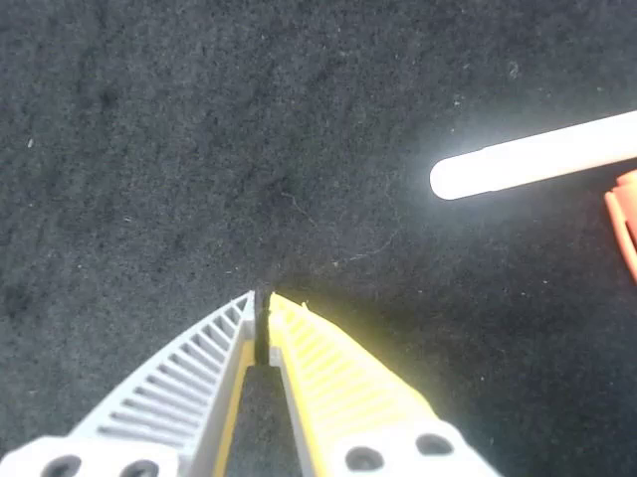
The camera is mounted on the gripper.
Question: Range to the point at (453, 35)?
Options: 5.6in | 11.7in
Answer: 5.6in

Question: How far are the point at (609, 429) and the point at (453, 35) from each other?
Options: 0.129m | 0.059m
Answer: 0.129m

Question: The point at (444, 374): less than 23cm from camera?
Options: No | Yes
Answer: Yes

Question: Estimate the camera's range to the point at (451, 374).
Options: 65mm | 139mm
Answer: 139mm

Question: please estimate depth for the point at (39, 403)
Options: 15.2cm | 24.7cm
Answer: 15.2cm

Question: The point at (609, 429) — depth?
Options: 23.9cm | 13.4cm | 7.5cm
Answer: 13.4cm

